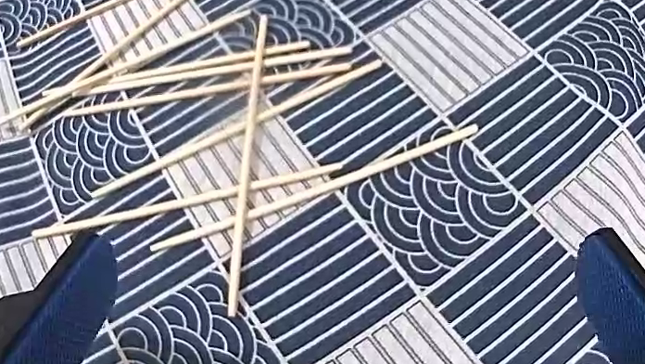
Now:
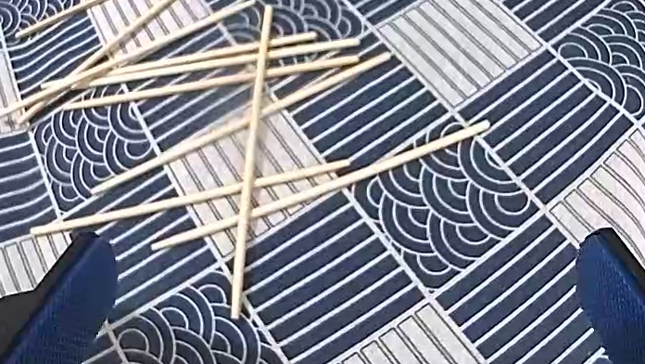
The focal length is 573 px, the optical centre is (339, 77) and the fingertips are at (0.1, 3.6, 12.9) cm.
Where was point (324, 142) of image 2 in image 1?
[318, 146]
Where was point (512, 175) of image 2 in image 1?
[500, 177]
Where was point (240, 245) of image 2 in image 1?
[236, 246]
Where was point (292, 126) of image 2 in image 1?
[287, 131]
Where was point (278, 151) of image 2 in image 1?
[273, 155]
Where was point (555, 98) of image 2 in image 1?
[542, 103]
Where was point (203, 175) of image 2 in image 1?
[200, 178]
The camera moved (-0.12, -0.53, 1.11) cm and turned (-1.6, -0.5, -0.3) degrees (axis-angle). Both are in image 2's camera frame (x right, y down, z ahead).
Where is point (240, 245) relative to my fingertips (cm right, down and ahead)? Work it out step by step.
Same point in image 1: (236, 246)
Lens distortion: small
With the camera's turn undone = (236, 246) rotated by (1.6, 0.5, 0.3) degrees = (241, 228)
Disparity in y = 228 - 245 = -17 px
Pixels from centre = 228 - 77 = 151 px
Depth = (focal length · move down - pixels from centre · move ahead) / disparity = (573 · (-0.53) - 151 · 1.11) / (-17) = (-303.69 - 167.61) / (-17) = -471.3 / (-17) = 27.7 cm
Right of the camera ≈ -5.0 cm
Down from the camera ≈ 8.5 cm
Offset = (right, down, depth) - fingertips = (-5.0, 8.5, 27.7) - (0.1, 3.6, 12.9) = (-5.1, 4.9, 14.8) cm
Is that point where the fingertips would close? no
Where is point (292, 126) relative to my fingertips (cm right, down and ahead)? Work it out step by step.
Same point in image 1: (287, 131)
Lens distortion: small
With the camera's turn undone = (287, 131) rotated by (1.6, 0.5, 0.3) degrees = (292, 115)
Disparity in y = 115 - 126 = -11 px
Pixels from centre = 115 - 77 = 38 px
Depth = (focal length · move down - pixels from centre · move ahead) / disparity = (573 · (-0.53) - 38 · 1.11) / (-11) = (-303.69 - 42.18) / (-11) = -345.87 / (-11) = 31.4 cm
Right of the camera = (x - centre x) · depth / focal length = (292 - 339) · 31.4 / 573 = -2.6 cm
Down from the camera = (y - centre y) · depth / focal length = (126 - 77) · 31.4 / 573 = 2.7 cm
Offset = (right, down, depth) - fingertips = (-2.6, 2.7, 31.4) - (0.1, 3.6, 12.9) = (-2.7, -0.9, 18.5) cm
Is that point where the fingertips would close? no
